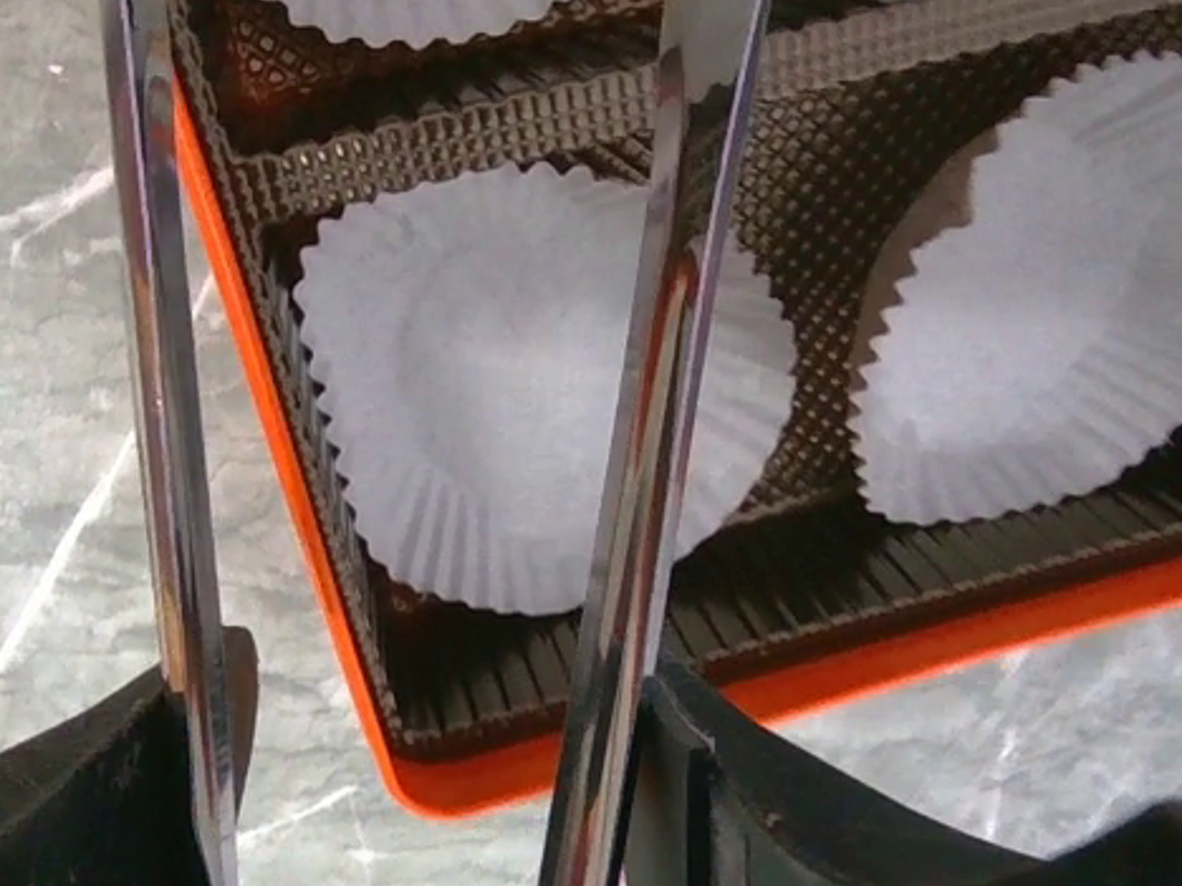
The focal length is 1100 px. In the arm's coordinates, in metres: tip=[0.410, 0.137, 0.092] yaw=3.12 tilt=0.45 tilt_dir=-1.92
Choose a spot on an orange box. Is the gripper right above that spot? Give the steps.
Orange box: pixel (844, 662)
Spot straight below the gripper: (395, 475)
Gap right in the image ≈ 0.079 m
Gap up in the image ≈ -0.028 m
Image right, in the arm's axes = (cos(yaw), sin(yaw)) = (cos(3.12), sin(3.12)) = (-1.000, 0.022)
Image up, in the arm's axes = (-sin(yaw), cos(yaw)) = (-0.022, -1.000)
Move = gap right × image right + gap up × image up = 0.079 × (-1.000, 0.022) + (-0.028) × (-0.022, -1.000) = (-0.078, 0.030) m
New position = tip + move = (0.410, 0.137) + (-0.078, 0.030) = (0.332, 0.167) m
Length of the move = √((-0.078)² + 0.030²) = 0.084 m
Lined up (within 0.02 m)? 0.084 ≥ 0.02, so no
